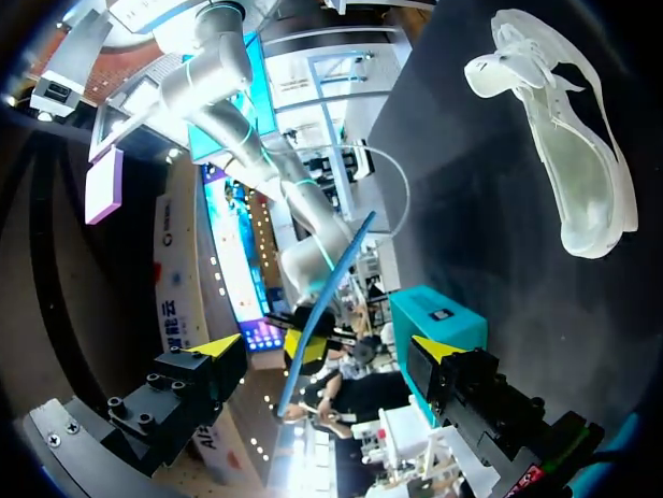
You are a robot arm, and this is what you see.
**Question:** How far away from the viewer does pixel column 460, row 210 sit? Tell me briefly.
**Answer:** Pixel column 460, row 210 sits about 44.1 centimeters away.

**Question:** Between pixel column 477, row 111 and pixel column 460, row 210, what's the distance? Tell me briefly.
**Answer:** Roughly 22.4 centimeters in a straight line.

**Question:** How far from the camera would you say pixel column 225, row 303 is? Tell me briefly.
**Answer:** I'd say 639.2 centimeters.

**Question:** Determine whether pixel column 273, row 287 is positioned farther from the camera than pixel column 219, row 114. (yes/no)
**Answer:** yes

